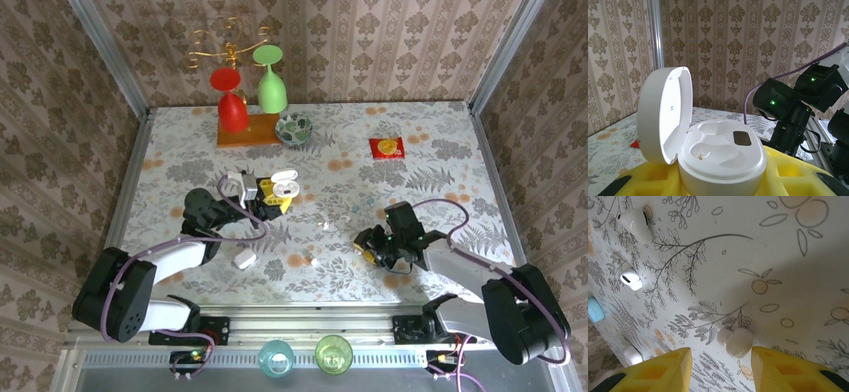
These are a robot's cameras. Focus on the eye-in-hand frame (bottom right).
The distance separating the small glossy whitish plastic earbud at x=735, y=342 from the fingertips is 1.1cm.
